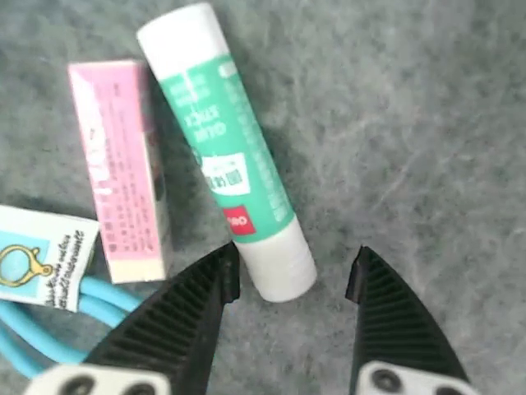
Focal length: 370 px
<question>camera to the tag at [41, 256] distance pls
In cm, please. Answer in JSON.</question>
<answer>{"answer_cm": 10.8}</answer>
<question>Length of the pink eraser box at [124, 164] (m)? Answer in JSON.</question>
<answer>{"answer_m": 0.058}</answer>
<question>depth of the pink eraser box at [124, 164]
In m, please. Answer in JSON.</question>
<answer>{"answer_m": 0.094}</answer>
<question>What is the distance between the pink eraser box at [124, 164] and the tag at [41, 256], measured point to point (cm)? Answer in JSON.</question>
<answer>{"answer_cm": 4.1}</answer>
